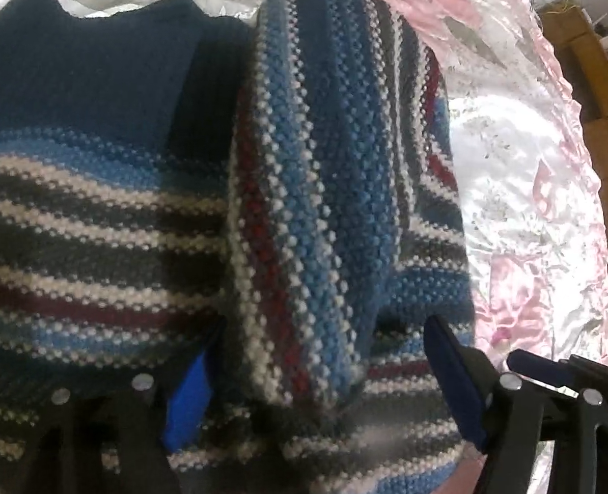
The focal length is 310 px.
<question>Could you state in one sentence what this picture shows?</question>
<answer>The picture shows a striped knitted garment lying on a shiny, pale fabric beneath the dark fingers of a gripper.</answer>
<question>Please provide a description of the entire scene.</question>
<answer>A knitted garment with blue, cream, dark grey and dark red stripes lies on a shiny white and pink fabric, with one part folded over the rest. Dark gripper fingers with blue inner surfaces extend into the lower part of the view. A brown surface is partly visible at the right edge.</answer>
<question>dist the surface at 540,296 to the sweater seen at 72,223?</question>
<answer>That's roughly 382 millimetres.</answer>
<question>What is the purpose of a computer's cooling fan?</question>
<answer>It moves air through the computer to carry heat away from its components.</answer>
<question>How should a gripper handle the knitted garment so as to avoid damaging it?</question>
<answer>Grip a fold gently, without snagging the yarn.</answer>
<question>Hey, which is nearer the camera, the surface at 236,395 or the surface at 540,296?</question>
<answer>The surface at 236,395 sits closer.</answer>
